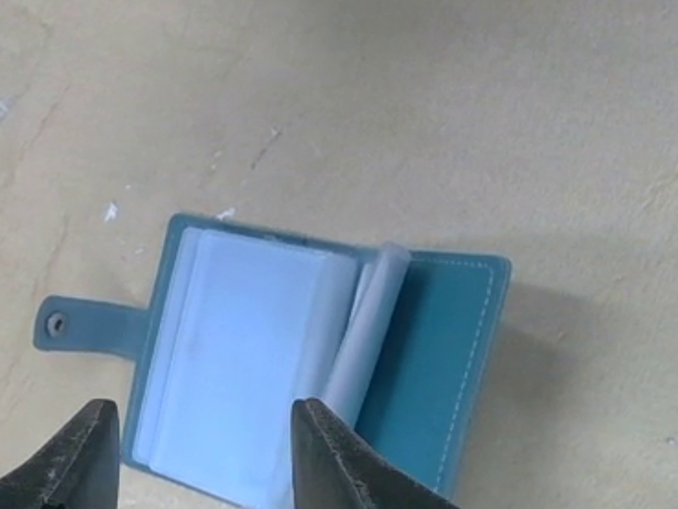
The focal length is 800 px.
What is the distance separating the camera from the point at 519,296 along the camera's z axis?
0.903 ft

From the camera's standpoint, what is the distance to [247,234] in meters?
0.304

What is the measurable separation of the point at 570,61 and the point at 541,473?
0.441 ft

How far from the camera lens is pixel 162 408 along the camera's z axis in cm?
30.1

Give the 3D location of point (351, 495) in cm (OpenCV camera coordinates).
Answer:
(0.1, 2.9, 9.4)

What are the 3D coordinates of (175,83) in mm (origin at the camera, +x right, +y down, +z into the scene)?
(-68, -70, 331)

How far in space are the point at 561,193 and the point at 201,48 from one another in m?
0.153

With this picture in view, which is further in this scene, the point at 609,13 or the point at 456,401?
the point at 609,13

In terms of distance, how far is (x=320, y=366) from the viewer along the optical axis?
0.279 metres

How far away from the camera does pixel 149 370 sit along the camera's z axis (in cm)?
30.7

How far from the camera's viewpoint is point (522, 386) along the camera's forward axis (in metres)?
0.270

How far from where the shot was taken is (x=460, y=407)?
0.725 feet

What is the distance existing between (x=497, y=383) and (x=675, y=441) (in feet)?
0.178

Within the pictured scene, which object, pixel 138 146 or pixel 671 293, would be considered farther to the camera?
pixel 138 146

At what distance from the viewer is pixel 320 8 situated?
315 millimetres

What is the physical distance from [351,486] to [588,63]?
0.716 feet

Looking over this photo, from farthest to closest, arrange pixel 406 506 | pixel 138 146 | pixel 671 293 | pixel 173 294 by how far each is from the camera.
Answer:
pixel 138 146, pixel 173 294, pixel 671 293, pixel 406 506

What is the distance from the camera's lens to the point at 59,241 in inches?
13.37

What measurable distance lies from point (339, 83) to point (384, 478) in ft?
0.740

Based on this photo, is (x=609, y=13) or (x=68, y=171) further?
(x=68, y=171)

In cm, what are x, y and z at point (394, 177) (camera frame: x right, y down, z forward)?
(1.8, -2.7, 29.5)

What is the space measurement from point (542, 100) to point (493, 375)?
0.093m

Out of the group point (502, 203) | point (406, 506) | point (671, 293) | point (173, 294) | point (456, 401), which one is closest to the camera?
point (406, 506)
